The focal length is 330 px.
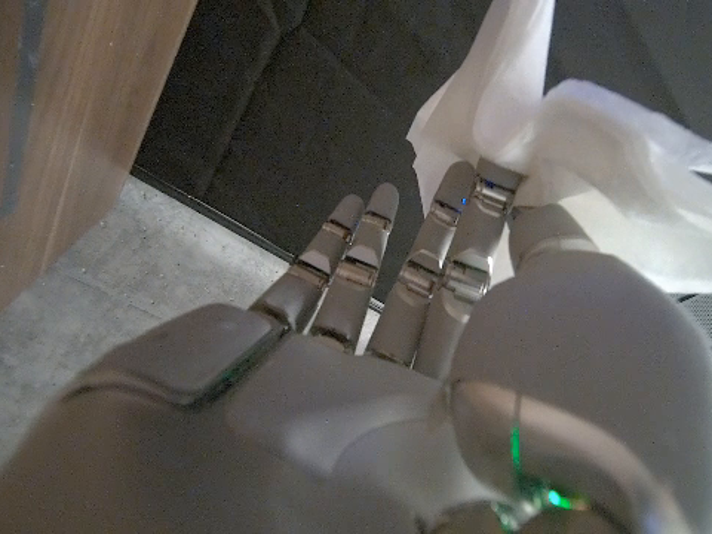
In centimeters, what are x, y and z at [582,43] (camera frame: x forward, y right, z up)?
(41.4, 30.7, 28.0)

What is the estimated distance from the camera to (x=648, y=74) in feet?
1.374

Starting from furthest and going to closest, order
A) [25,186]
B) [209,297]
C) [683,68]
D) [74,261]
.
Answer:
[209,297]
[74,261]
[683,68]
[25,186]

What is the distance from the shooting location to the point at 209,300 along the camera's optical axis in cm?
68.9

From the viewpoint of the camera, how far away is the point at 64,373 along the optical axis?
0.512m

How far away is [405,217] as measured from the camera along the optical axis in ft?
2.134

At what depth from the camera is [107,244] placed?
24.82 inches

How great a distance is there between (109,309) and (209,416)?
63.2 cm

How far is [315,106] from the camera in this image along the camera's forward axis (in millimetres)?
537

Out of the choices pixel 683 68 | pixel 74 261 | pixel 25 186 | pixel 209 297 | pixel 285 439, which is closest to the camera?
pixel 285 439

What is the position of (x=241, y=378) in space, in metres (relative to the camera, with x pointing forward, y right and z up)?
(0.067, -0.021, -0.020)

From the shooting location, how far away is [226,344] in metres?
0.070

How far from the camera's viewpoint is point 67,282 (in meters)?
0.568

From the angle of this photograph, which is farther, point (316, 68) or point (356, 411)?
point (316, 68)

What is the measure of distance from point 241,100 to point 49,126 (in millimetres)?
265

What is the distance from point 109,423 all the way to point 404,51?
20.31 inches

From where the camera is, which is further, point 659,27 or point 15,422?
point 15,422

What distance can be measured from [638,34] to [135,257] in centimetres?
84.0

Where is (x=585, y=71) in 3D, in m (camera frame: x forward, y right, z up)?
(0.433, 0.327, 0.257)

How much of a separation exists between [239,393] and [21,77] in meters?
0.326

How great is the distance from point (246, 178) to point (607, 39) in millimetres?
600

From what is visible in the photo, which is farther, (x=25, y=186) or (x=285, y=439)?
(x=25, y=186)

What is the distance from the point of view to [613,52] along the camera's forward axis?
1.353 ft
